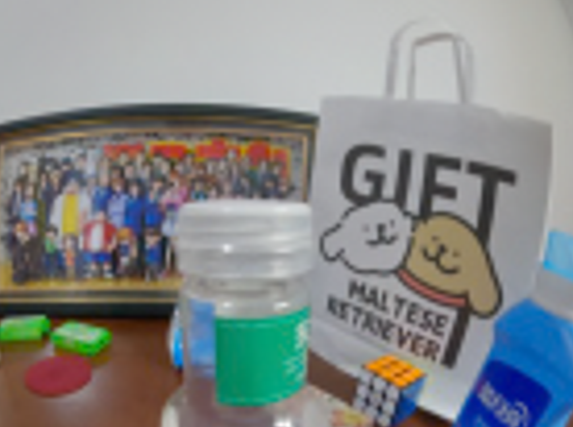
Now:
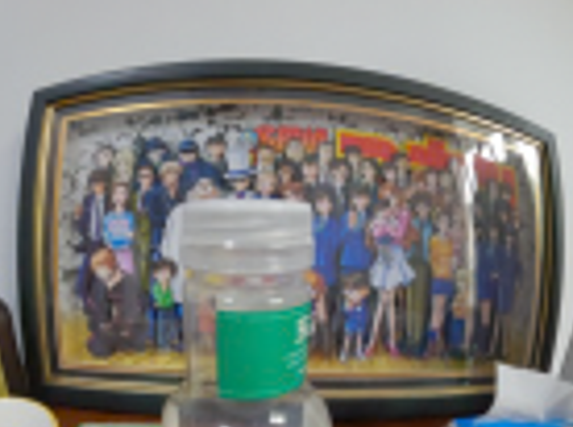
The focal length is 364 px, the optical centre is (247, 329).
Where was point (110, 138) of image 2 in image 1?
[26, 157]
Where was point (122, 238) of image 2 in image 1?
[30, 215]
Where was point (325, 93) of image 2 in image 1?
[142, 121]
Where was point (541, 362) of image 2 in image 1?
hidden
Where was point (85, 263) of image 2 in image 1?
[10, 230]
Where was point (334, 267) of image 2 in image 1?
[142, 225]
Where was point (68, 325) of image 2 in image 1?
[2, 267]
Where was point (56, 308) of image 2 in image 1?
out of view
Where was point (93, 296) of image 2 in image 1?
[14, 249]
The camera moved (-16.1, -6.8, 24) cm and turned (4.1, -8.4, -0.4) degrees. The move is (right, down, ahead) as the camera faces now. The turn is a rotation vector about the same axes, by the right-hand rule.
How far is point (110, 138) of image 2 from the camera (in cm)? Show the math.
Same point in image 1: (26, 157)
Lens distortion: too large to triangulate
Depth by eye ≈ 30.7 cm
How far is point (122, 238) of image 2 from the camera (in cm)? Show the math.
Same point in image 1: (30, 215)
Lens distortion: too large to triangulate
Depth by eye ≈ 32.1 cm
